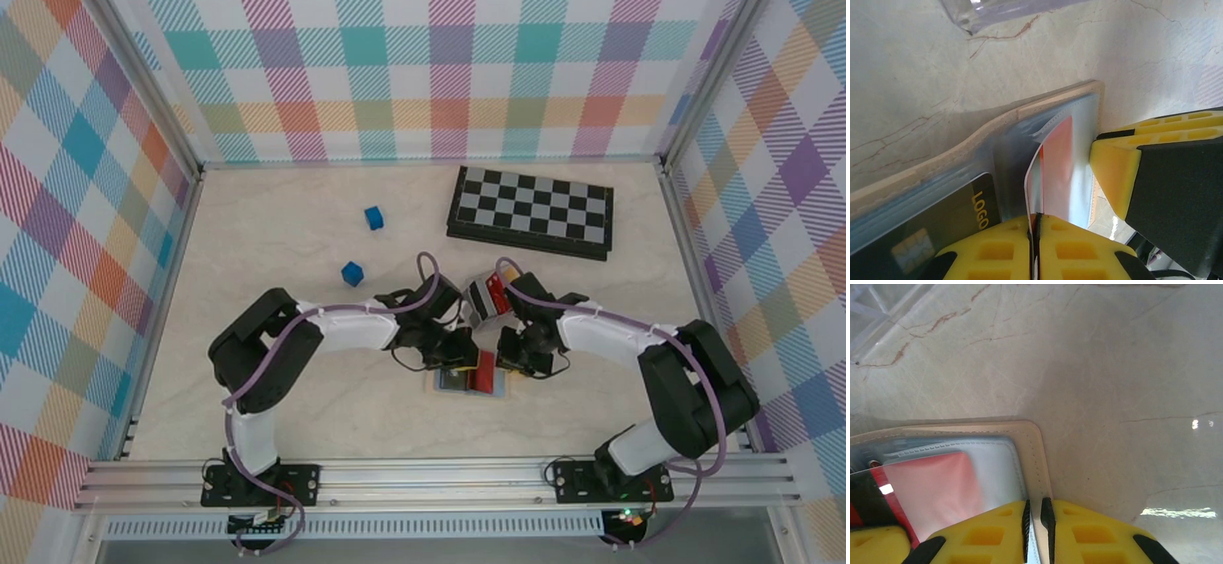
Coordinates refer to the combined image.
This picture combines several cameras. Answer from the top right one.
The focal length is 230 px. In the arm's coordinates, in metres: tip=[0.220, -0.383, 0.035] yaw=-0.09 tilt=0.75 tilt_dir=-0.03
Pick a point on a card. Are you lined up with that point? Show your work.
Card: at (1048, 175)
Where the gripper would land, going straight down: (1014, 211)
Error right in the picture ~ 0.019 m
Error up in the picture ~ 0.011 m
Picture right, in the arm's axes = (cos(yaw), sin(yaw)) = (cos(-0.09), sin(-0.09)) = (0.996, -0.090)
Picture up, in the arm's axes = (-sin(yaw), cos(yaw)) = (0.090, 0.996)
Move = error right * picture right + error up * picture up = 0.019 * (0.996, -0.090) + 0.011 * (0.090, 0.996) = (0.020, 0.009) m
Goal = tip + move = (0.220, -0.383) + (0.020, 0.009) = (0.240, -0.374) m
Length of the move = sqrt(0.020**2 + 0.009**2) = 0.022 m
Lined up (within 0.02 m)? 0.022 >= 0.02, so no
